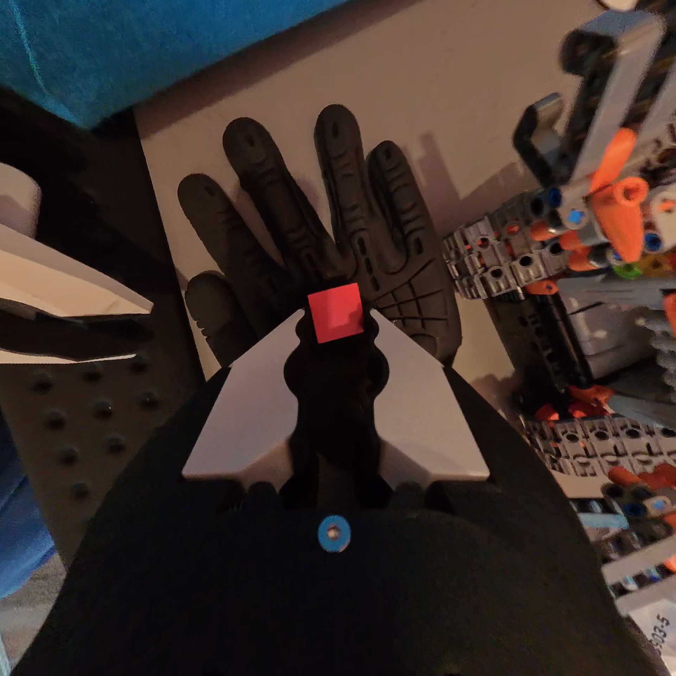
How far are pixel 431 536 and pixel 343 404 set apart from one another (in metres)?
0.12

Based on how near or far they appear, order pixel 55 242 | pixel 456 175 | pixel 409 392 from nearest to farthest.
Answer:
pixel 409 392 → pixel 55 242 → pixel 456 175

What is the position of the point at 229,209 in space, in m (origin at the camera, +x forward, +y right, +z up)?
(0.151, -0.058, 0.069)

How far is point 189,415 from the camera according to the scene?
76mm

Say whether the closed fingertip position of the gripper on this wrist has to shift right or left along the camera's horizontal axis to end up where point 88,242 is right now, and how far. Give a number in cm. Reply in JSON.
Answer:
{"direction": "left", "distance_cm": 13.0}

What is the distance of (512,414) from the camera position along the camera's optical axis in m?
0.20

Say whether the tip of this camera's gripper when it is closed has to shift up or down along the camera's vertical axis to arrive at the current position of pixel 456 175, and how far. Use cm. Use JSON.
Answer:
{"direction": "up", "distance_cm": 8.4}

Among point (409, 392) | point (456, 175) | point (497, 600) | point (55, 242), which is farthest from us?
point (456, 175)

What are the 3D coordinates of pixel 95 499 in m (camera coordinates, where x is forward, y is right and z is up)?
(0.163, -0.139, -0.092)

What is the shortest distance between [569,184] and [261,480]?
4.54 inches

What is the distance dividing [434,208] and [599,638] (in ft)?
0.60

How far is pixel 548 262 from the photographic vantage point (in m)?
0.13

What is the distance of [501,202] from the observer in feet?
0.58

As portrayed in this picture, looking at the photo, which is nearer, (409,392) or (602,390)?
(409,392)

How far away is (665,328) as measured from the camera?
0.10m

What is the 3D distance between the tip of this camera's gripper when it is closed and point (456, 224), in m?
0.10

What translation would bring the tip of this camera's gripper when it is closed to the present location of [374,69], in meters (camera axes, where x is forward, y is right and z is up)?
(0.009, 0.020, 0.138)

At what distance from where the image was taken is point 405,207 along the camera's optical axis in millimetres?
150

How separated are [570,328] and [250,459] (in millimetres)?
166

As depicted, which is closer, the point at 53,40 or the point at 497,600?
the point at 497,600

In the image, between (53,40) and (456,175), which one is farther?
(456,175)

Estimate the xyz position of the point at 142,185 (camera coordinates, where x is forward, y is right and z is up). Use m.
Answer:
(0.158, -0.109, 0.085)

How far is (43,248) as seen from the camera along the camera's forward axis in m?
0.10

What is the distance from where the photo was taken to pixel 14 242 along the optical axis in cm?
9.0

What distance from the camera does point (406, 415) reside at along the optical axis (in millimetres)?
77

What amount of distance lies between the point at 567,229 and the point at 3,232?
17.7 centimetres

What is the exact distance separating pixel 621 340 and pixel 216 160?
0.24 metres
